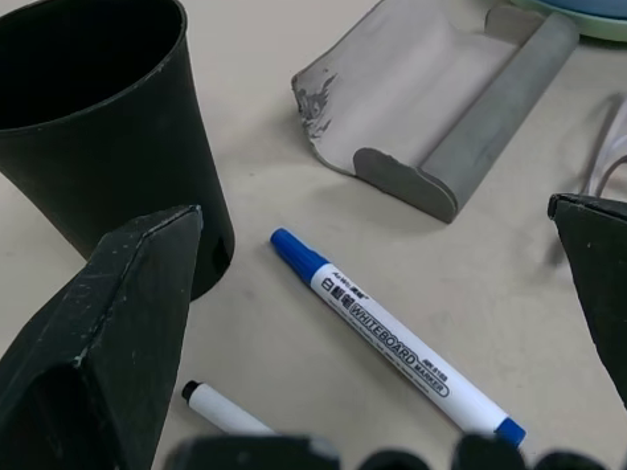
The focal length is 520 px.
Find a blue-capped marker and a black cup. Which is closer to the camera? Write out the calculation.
Blue-capped marker: at (470, 408), depth ≈ 16.8 cm
Black cup: at (76, 137), depth ≈ 14.2 cm
Depths: 14.2 < 16.8
Closer: black cup
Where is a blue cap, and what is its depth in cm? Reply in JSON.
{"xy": [304, 260], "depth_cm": 21.3}
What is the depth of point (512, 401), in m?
0.176
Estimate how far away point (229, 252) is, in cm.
22.0
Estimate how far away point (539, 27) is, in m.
0.290
